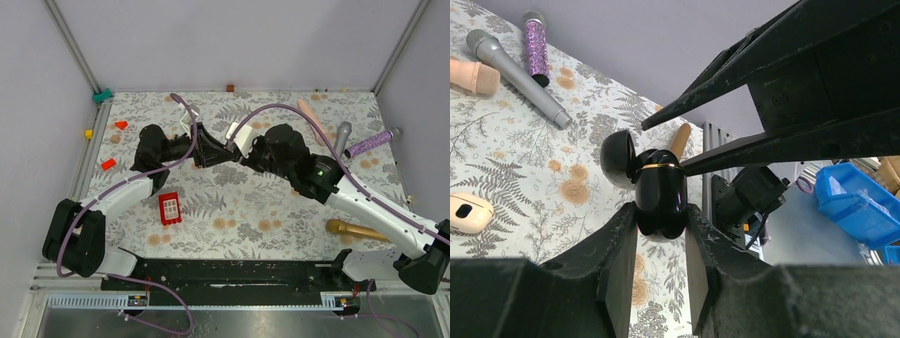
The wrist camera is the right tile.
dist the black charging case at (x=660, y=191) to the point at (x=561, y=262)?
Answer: 0.054 m.
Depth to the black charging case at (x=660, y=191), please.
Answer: 0.121 m.
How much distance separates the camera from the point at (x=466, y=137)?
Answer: 0.423 m.
